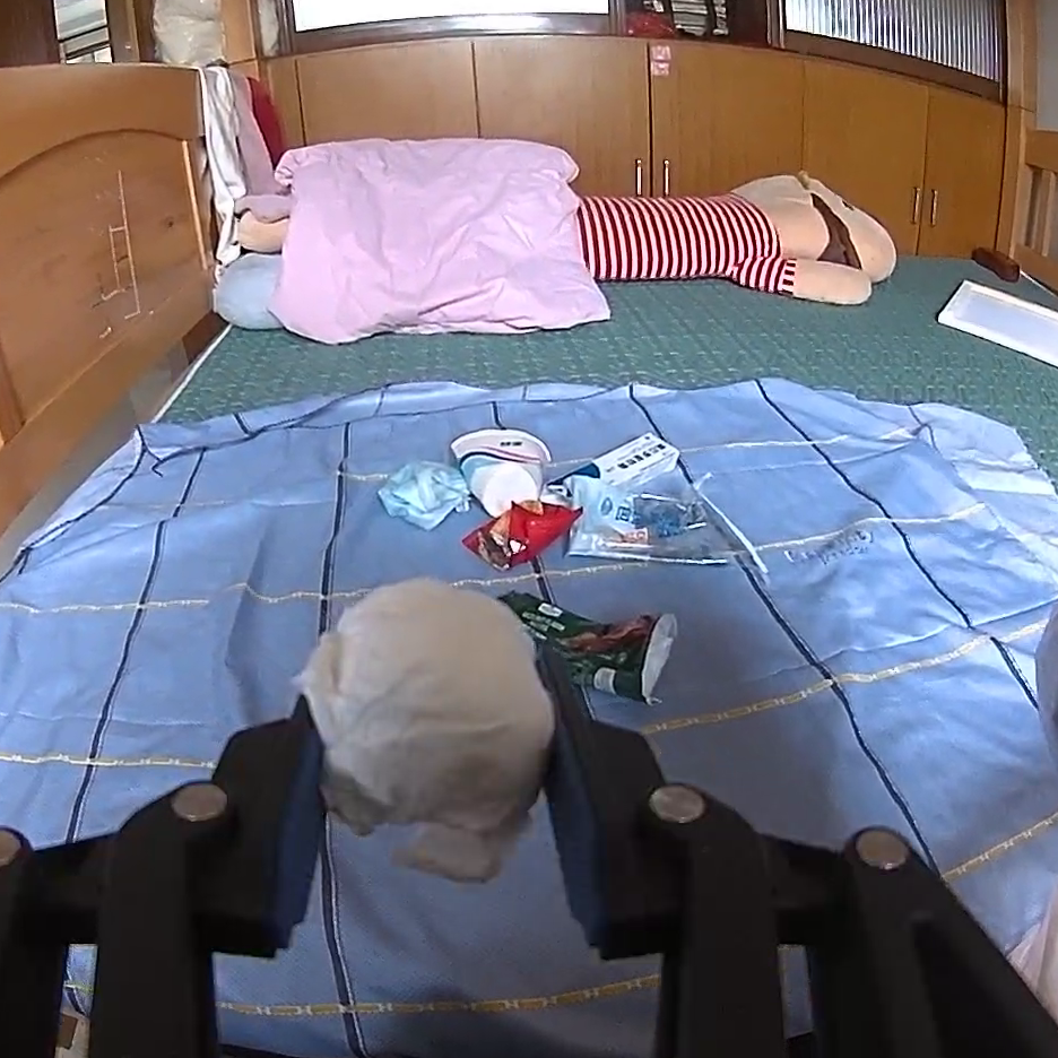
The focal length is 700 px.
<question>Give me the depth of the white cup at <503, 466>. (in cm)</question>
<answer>58.6 centimeters</answer>
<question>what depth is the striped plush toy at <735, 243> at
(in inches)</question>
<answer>44.4 inches</answer>
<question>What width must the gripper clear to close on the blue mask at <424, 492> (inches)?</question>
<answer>2.8 inches</answer>
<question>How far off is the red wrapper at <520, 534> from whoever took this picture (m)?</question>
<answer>0.539 meters</answer>
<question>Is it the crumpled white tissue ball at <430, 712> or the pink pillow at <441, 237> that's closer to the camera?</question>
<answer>the crumpled white tissue ball</answer>
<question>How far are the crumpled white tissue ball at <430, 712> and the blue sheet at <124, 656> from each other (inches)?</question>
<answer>18.1 inches</answer>
